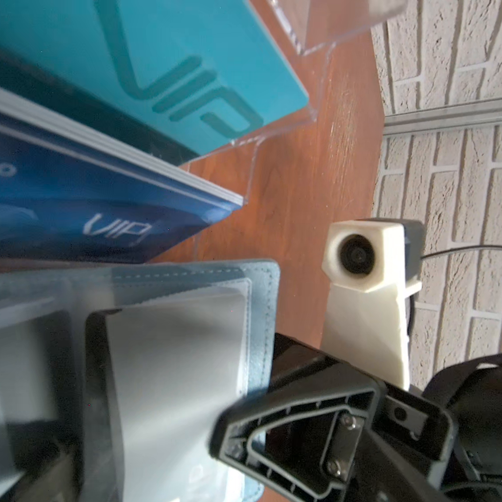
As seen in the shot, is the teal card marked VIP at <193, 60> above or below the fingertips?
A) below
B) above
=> B
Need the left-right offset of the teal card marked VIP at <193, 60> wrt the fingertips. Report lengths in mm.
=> Left by 5 mm.
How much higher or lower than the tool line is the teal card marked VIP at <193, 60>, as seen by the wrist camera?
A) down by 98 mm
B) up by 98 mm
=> B
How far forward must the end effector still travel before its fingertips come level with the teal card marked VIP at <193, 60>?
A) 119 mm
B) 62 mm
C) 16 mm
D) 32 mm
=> C
